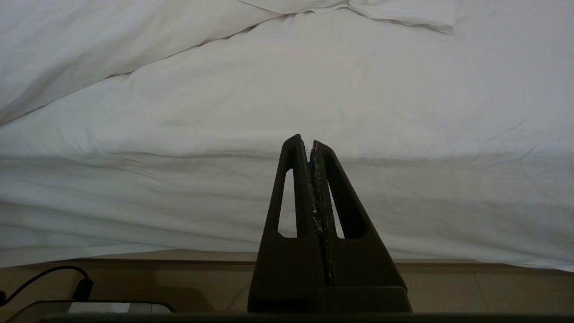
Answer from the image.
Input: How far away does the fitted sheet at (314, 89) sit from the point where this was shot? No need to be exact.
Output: 13 inches.
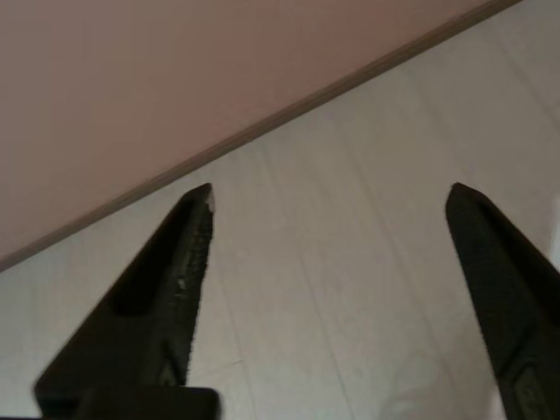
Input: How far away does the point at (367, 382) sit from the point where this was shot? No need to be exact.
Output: 30 inches.
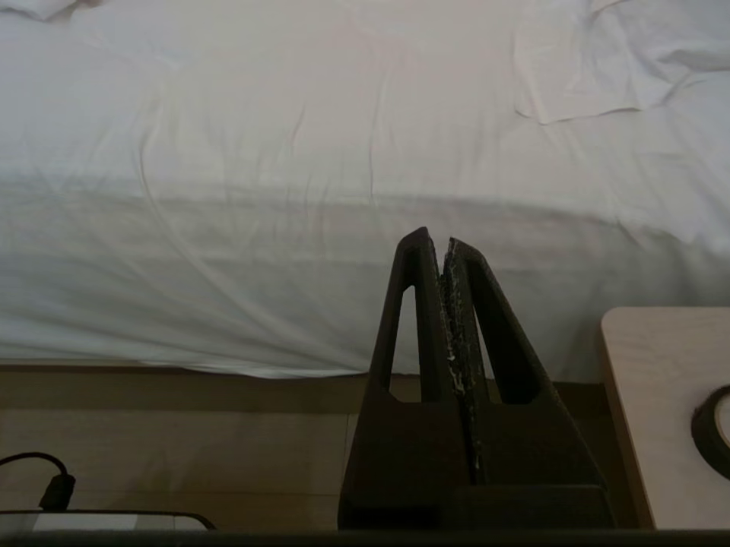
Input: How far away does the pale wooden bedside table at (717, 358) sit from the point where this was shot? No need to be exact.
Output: 13 inches.
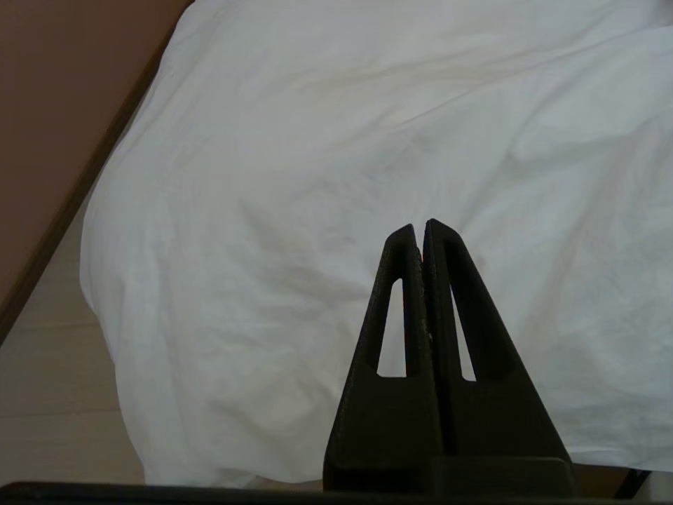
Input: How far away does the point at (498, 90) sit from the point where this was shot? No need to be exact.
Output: 11 inches.
